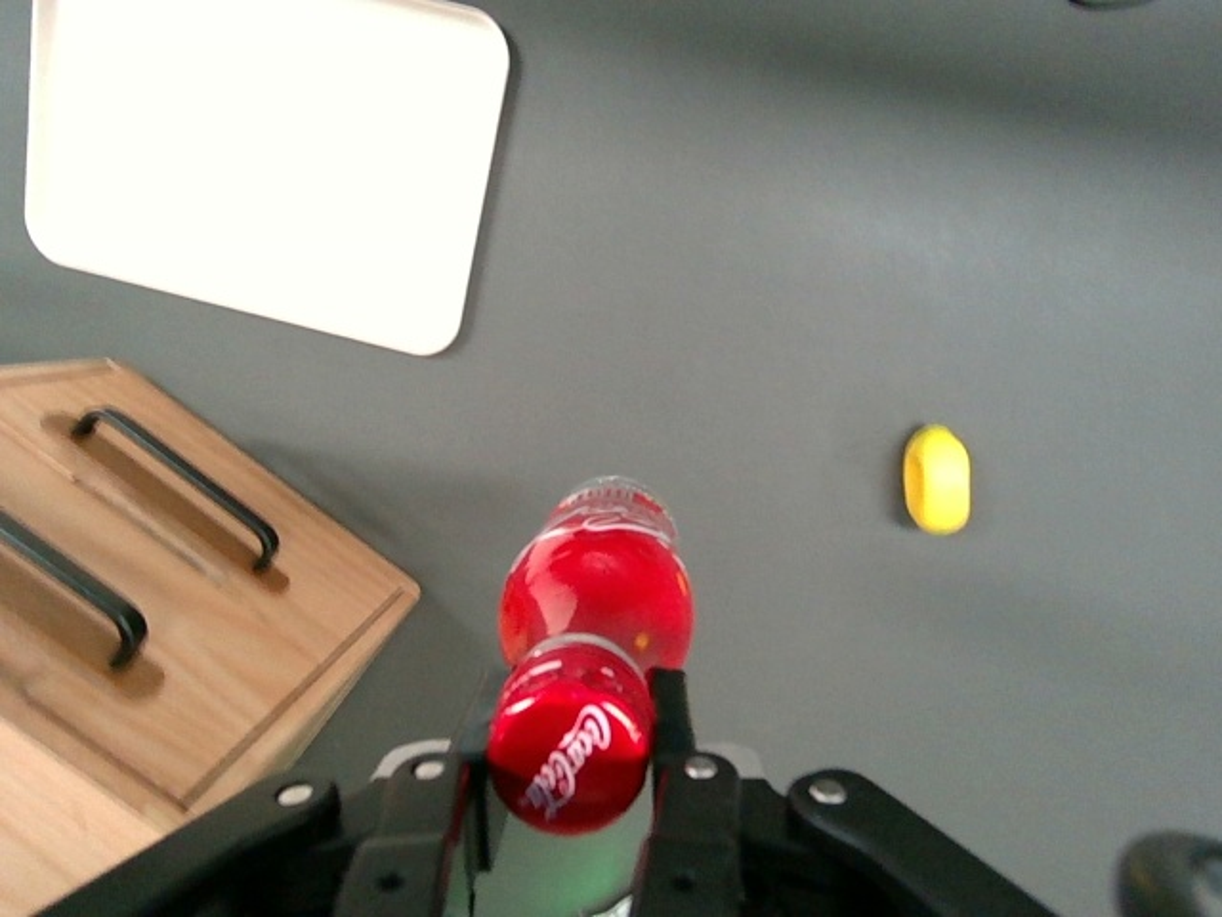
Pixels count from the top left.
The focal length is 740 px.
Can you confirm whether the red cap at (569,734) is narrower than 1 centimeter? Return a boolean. false
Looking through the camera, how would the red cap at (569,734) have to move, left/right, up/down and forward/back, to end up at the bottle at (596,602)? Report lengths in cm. 0.3 centimeters right, 1.1 centimeters up and 5.2 centimeters forward
